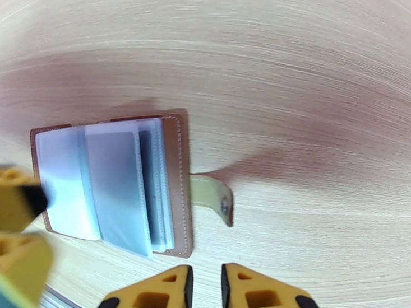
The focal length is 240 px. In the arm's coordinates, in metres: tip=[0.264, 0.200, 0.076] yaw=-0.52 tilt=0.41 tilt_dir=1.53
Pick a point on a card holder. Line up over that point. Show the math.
Card holder: at (113, 182)
Going straight down, the gripper lands at: (227, 215)
Offset right in the image ≈ -0.080 m
Offset up in the image ≈ 0.023 m
Image right, in the arm's axes = (cos(yaw), sin(yaw)) = (cos(-0.52), sin(-0.52)) = (0.868, -0.497)
Image up, in the arm's axes = (-sin(yaw), cos(yaw)) = (0.497, 0.868)
Move = offset right * image right + offset up * image up = -0.080 * (0.868, -0.497) + 0.023 * (0.497, 0.868) = (-0.058, 0.060) m
Goal = tip + move = (0.264, 0.200) + (-0.058, 0.060) = (0.206, 0.260) m
Distance to move = sqrt((-0.058)^2 + 0.060^2) = 0.083 m
Lined up before moving (within 0.02 m)? 0.083 >= 0.02, so no
